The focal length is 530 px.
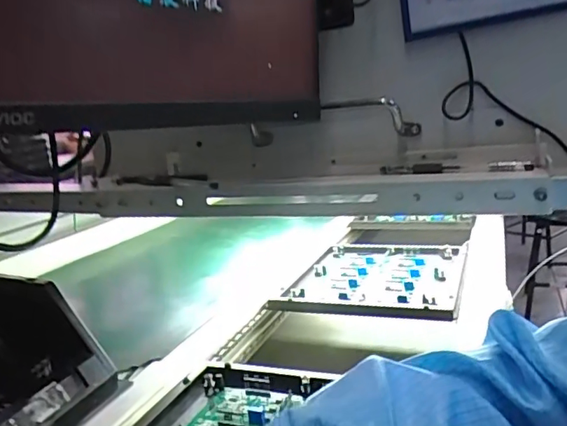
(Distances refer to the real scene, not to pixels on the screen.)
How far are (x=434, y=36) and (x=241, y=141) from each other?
239 millimetres

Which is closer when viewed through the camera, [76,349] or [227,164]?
[76,349]

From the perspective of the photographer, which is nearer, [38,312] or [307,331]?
[38,312]

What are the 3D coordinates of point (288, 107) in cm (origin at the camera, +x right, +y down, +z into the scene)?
(0.5, -10.0, 50.6)

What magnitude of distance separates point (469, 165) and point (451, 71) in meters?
0.095

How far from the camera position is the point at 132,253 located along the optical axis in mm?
879

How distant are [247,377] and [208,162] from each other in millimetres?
284

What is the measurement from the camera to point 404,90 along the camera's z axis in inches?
20.78

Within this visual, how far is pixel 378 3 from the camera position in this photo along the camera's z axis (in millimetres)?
550

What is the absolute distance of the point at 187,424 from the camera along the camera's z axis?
0.442 metres

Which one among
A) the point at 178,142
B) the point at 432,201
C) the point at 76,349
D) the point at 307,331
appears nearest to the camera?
the point at 76,349

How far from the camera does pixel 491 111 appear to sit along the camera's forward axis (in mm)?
533

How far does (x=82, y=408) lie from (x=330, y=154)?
349 mm

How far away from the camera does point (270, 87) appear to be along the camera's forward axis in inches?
32.85

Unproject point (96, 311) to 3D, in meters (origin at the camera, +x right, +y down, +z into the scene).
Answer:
(-0.293, 0.154, 0.838)

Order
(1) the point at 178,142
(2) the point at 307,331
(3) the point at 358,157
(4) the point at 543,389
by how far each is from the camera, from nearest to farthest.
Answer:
(4) the point at 543,389, (3) the point at 358,157, (1) the point at 178,142, (2) the point at 307,331

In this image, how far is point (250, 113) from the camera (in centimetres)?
47.7

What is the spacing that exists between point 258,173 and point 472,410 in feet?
1.383

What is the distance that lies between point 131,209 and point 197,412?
0.926 feet

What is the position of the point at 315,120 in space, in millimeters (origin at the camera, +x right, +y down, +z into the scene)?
(33, -97, 558)

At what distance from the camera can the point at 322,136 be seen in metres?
0.583

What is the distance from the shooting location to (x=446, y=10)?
1.716 feet

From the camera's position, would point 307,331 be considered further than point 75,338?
Yes
